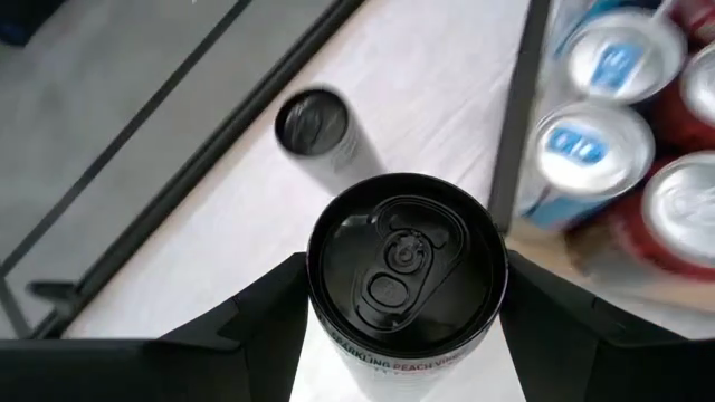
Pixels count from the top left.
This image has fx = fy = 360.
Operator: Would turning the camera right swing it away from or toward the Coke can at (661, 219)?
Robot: toward
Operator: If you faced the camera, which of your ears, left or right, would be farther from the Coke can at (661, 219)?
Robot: right
